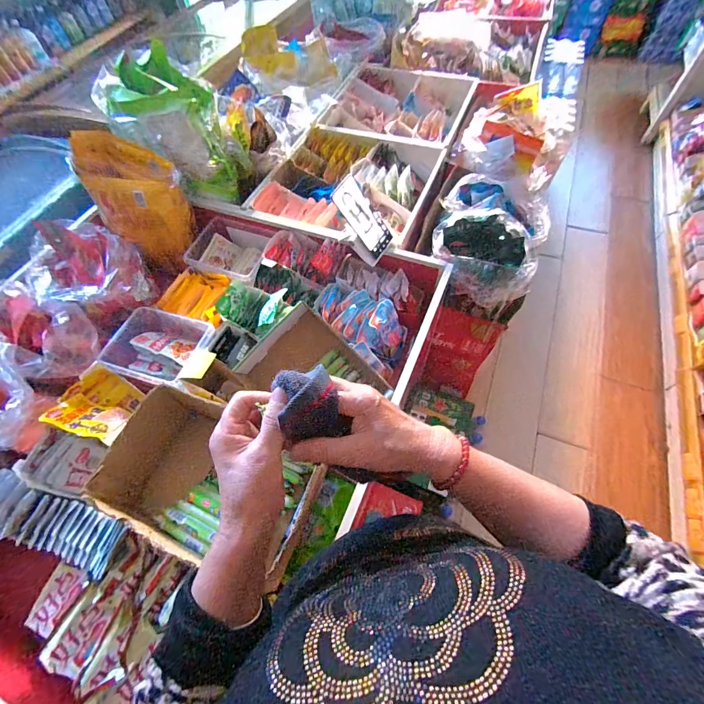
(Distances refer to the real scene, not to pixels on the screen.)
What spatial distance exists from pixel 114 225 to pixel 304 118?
2.104ft

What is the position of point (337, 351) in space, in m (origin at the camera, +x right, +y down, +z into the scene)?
(-0.030, 0.000, 0.699)

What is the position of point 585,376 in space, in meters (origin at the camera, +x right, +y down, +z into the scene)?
(0.986, 0.103, 1.515)

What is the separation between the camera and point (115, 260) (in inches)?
30.16

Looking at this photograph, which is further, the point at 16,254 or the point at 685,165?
the point at 685,165

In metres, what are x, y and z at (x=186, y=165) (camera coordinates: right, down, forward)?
(-0.410, -0.461, 0.864)

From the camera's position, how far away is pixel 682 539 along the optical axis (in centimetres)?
120.7

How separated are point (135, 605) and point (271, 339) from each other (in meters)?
0.478

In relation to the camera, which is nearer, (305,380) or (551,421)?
(305,380)

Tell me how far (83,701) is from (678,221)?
2651mm

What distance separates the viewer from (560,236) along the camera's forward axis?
1943 mm

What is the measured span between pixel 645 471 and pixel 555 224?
136.9 cm

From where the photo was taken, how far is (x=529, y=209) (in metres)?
0.970

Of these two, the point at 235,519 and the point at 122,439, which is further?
the point at 122,439

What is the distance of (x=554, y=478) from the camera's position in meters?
1.283

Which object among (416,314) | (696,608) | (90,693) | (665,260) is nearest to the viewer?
(696,608)

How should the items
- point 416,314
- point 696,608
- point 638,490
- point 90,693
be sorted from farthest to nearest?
point 638,490, point 416,314, point 90,693, point 696,608

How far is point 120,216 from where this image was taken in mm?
831

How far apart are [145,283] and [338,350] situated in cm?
52.5

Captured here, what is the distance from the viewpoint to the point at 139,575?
1.798 feet

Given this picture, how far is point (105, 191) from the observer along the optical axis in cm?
78.9

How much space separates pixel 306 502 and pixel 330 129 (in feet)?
3.436

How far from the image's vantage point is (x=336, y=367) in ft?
2.262
